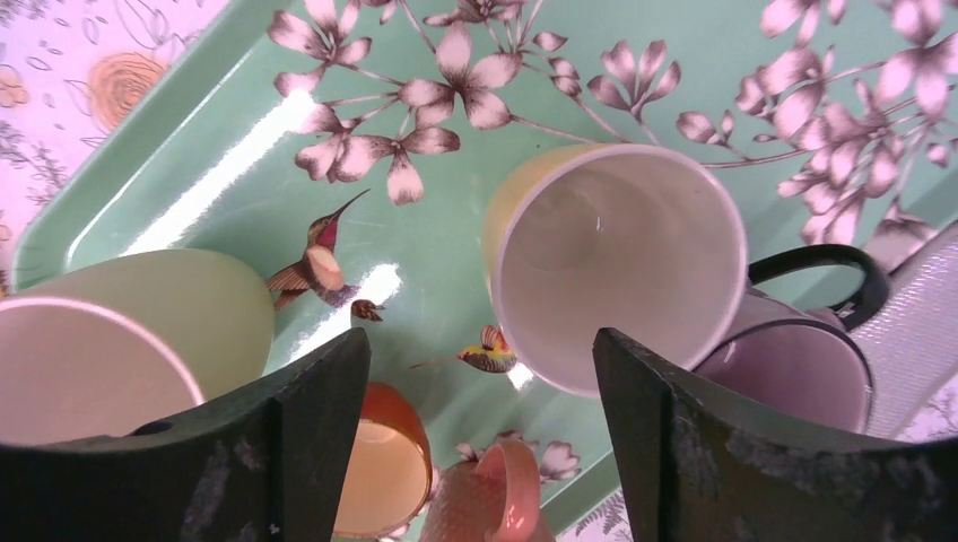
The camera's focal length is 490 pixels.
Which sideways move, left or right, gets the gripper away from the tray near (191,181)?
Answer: right
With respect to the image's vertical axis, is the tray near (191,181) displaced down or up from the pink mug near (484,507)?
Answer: up
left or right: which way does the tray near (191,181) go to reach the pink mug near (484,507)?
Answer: right
